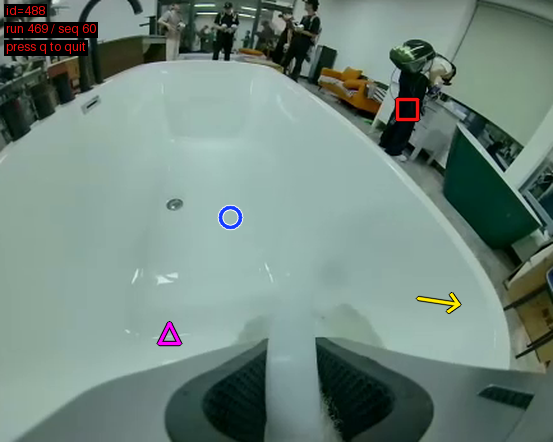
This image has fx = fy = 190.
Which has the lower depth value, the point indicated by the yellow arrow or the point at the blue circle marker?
point indicated by the yellow arrow

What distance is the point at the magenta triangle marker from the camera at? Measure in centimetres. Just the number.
40.6

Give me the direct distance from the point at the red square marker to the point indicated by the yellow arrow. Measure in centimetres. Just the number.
212.5

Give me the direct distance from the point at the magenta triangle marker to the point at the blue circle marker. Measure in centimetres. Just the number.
43.6

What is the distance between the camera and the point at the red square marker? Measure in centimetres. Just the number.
155.1

